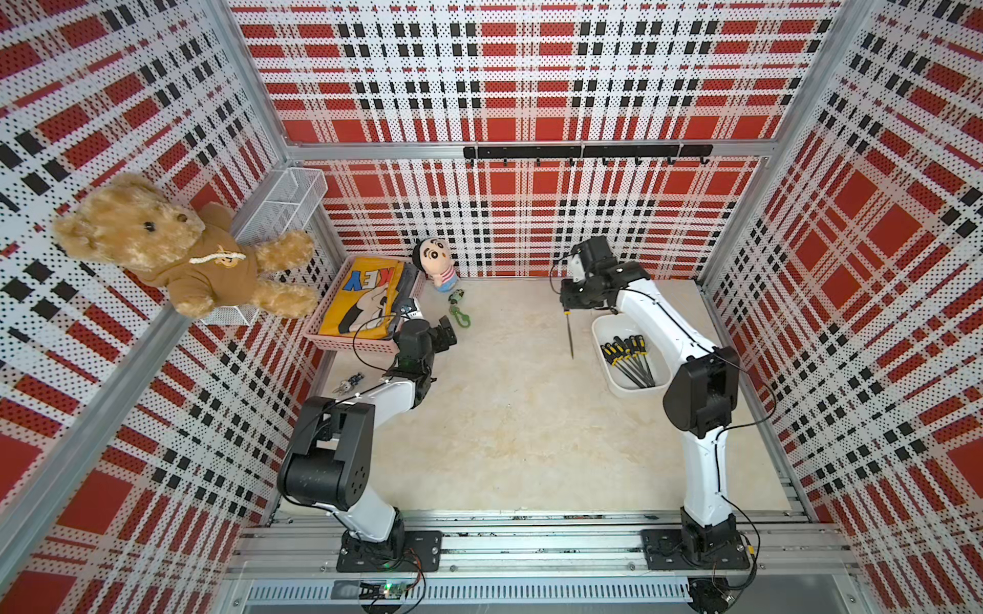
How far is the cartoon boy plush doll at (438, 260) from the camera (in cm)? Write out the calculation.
Edge pixels: (418, 240), (459, 281)
Real size ≈ 17.4 cm
Size in pixels = √((459 − 418)² + (281 − 240)²) = 58 px
Focal length ≈ 370 px
Depth = focal length × real size / size in pixels = 370 × 17.4 / 58 = 111.0 cm
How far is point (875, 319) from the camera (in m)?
0.694
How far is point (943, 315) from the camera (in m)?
0.585
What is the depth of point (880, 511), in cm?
69.1
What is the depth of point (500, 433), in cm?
91.5
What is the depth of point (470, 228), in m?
1.142
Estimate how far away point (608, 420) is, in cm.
93.7
